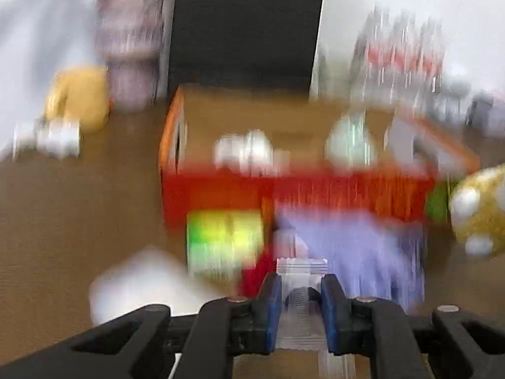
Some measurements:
(1) Left or right: which way does the green packet travel to reach the purple cloth pouch in this shot?
Solution: right
(2) Using the green packet as the anchor, say whether the white plastic tub at x=138, y=291 is right or left of it in the image.
Solution: left
(3) Is the green packet too wide to grasp if the fingers open to 3 cm? (yes/no)
Solution: yes
